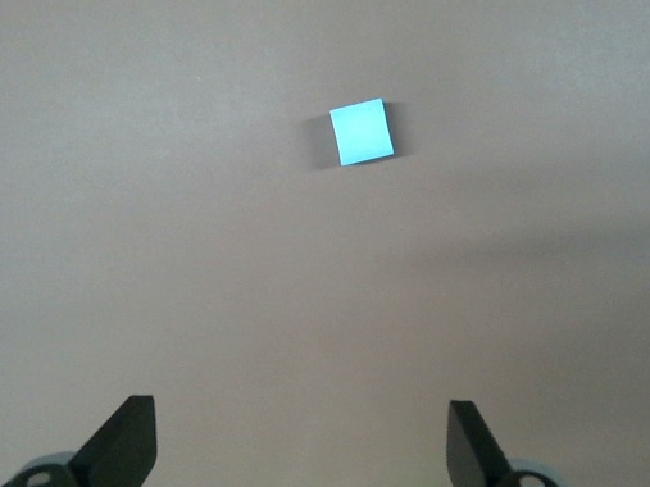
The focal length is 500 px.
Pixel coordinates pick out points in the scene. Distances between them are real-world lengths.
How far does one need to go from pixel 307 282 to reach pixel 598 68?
0.425 m

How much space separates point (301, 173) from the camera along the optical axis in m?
0.605

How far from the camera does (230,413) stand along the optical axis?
0.676 metres

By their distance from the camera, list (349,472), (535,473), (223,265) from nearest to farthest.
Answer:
(535,473) → (223,265) → (349,472)

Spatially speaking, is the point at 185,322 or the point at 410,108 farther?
the point at 185,322

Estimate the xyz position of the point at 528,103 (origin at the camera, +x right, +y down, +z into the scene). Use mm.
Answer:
(237, -164, 571)

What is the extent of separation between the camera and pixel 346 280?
0.629m

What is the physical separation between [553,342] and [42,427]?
0.703m

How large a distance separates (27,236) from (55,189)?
76 millimetres

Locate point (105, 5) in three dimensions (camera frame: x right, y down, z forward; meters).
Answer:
(-0.255, -0.277, 0.577)

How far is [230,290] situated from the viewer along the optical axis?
640 millimetres

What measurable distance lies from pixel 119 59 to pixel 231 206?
217mm

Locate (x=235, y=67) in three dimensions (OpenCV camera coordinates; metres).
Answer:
(-0.105, -0.207, 0.583)

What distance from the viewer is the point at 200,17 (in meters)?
0.574

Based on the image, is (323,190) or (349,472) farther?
(349,472)

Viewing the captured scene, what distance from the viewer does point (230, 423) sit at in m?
0.680

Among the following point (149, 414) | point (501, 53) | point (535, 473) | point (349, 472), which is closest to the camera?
point (535, 473)

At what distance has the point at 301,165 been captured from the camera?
60.3cm

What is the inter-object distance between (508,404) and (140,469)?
1.988ft

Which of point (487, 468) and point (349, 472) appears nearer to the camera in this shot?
point (487, 468)

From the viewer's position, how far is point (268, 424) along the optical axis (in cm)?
67.7

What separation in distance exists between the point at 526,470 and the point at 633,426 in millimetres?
677

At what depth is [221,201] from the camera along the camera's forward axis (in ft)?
2.026
